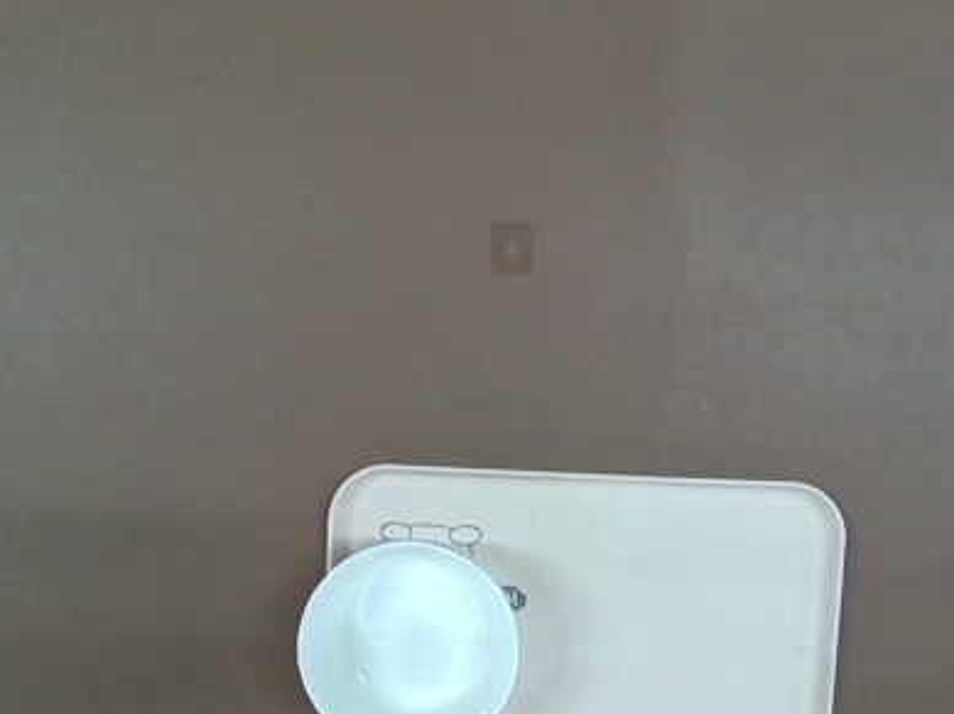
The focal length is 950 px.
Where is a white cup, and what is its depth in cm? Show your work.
Location: (408, 646)
Edges: (297, 650), (516, 650)
Span in the image = 516 - 297 = 219 px
True span ≈ 11.9 cm
Distance from the camera = focal length * true span / span in the image = 950 * 11.9 / 219 = 51.6 cm
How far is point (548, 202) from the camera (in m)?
0.549
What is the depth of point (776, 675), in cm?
58.0
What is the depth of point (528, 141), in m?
0.546
